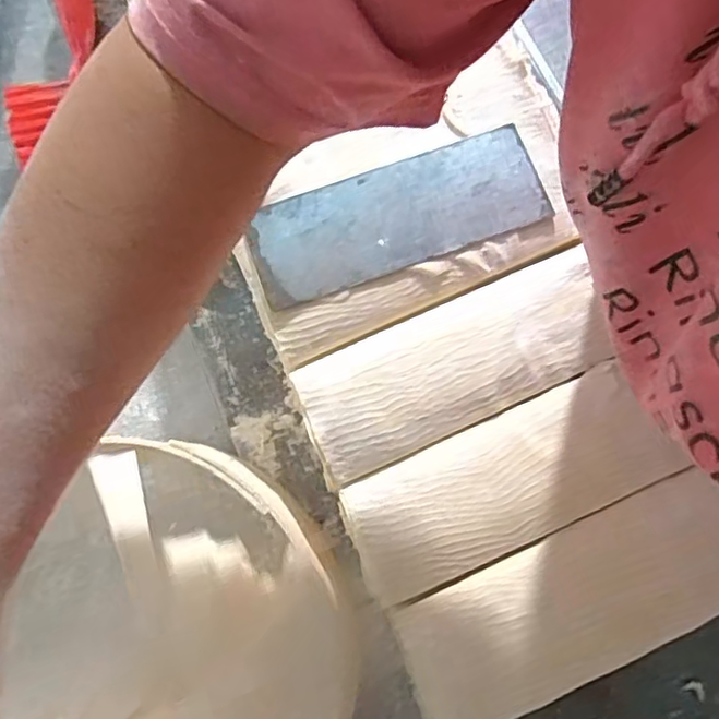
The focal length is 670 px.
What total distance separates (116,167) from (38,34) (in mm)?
537

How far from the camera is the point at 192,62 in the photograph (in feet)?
0.718

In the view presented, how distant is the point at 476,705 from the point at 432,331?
21.7 cm

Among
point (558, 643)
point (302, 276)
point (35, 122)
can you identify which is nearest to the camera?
point (558, 643)

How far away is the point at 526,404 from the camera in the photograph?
428mm

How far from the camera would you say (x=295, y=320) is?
0.441m

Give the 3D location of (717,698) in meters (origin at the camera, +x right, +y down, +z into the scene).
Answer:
(0.243, 0.229, 0.470)

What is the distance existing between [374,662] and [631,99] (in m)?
0.397

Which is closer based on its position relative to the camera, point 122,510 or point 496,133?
point 122,510

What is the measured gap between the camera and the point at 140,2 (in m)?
0.224

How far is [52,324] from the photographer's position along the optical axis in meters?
0.213

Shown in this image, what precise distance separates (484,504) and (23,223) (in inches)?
11.74

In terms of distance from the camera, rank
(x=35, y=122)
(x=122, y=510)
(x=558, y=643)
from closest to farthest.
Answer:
(x=122, y=510) < (x=558, y=643) < (x=35, y=122)

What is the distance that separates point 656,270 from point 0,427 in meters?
0.244

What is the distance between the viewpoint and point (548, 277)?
0.441 meters

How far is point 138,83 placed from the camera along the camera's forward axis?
220 mm

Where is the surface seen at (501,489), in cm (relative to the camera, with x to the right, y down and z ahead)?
(8.6, 7.8, 41.2)

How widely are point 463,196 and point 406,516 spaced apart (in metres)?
0.211

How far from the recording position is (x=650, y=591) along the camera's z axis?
39.1 cm

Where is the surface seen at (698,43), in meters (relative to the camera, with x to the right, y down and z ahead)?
(0.102, -0.095, 0.192)

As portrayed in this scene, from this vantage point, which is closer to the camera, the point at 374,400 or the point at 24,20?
the point at 374,400

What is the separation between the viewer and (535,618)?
0.395 m

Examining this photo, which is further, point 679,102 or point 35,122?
point 35,122
